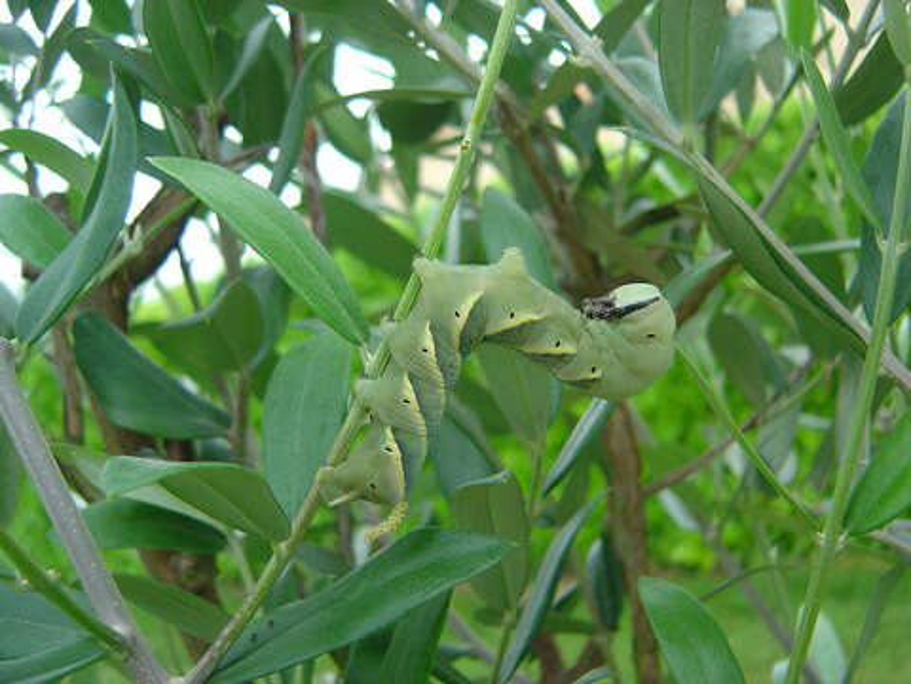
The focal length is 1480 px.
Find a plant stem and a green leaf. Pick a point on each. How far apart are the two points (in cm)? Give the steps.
Plant stem: at (743, 439), depth ≈ 25.8 cm
Green leaf: at (90, 228), depth ≈ 25.0 cm
Gap across the image ≈ 11.8 cm
Depth gap = 25.8 − 25.0 = 0.8 cm
Total distance = √(gap across the image² + depth gap²) = √(11.8² + 0.8²) = 11.8 cm
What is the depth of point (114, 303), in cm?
34.4
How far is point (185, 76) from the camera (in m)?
0.303
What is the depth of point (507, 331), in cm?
30.0
